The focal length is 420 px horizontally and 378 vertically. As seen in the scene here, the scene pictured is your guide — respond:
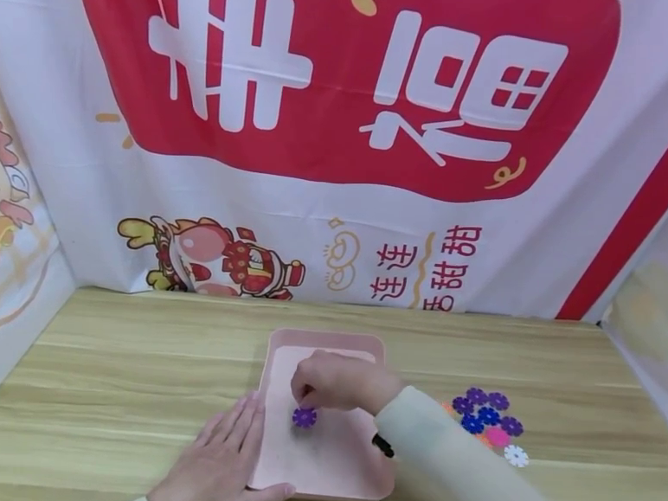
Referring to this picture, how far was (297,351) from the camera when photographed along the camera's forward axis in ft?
2.251

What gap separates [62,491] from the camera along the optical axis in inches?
19.72

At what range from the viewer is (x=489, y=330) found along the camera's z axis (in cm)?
78.0

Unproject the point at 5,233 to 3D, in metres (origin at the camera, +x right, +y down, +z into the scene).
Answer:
(-0.439, -0.025, 0.548)

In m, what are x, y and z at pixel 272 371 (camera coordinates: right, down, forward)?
(-0.098, 0.215, 0.653)

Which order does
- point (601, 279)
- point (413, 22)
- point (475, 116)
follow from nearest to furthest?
point (413, 22)
point (475, 116)
point (601, 279)

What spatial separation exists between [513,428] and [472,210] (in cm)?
37.4

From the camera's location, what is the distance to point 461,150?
0.604 m

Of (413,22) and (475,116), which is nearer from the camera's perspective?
(413,22)

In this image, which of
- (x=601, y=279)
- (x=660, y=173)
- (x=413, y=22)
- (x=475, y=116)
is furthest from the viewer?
(x=601, y=279)

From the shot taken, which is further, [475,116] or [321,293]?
[321,293]

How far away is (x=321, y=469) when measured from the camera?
0.533 meters

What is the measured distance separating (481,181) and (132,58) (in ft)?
1.696

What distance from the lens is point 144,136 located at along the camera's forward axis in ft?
1.967

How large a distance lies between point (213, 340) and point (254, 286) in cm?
13.9

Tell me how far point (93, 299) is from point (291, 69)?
22.80 inches

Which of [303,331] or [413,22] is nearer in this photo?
[413,22]

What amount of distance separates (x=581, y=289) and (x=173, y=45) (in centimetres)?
79.8

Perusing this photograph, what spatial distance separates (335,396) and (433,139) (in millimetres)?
403

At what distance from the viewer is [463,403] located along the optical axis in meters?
0.642

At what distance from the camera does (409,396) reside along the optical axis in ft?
1.395

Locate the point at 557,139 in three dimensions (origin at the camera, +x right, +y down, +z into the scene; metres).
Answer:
(0.317, -0.174, 0.601)

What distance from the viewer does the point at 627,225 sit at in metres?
0.690
